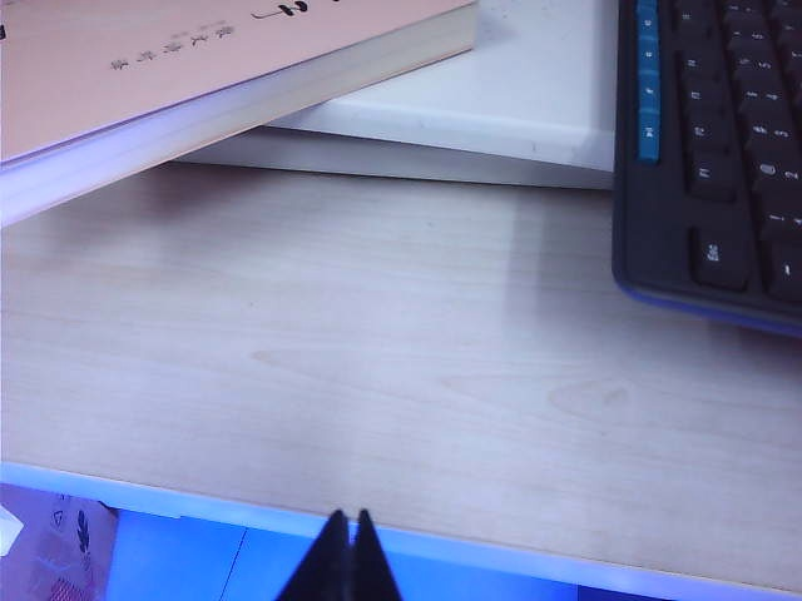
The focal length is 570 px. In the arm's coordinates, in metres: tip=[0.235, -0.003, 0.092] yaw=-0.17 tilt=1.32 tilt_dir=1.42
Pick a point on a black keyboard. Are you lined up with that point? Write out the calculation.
Black keyboard: at (708, 150)
Where the gripper would land, going straight down: below the image
Gap right in the image ≈ 0.099 m
Gap up in the image ≈ 0.120 m
Image right, in the arm's axes = (cos(yaw), sin(yaw)) = (cos(-0.17), sin(-0.17)) = (0.986, -0.169)
Image up, in the arm's axes = (-sin(yaw), cos(yaw)) = (0.169, 0.986)
Move = gap right · image right + gap up · image up = 0.099 · (0.986, -0.169) + 0.120 · (0.169, 0.986) = (0.118, 0.102) m
Target = tip + move = (0.235, -0.003) + (0.118, 0.102) = (0.353, 0.099) m
Length of the move = √(0.118² + 0.102²) = 0.156 m
Lined up (within 0.02 m)? 0.156 ≥ 0.02, so no
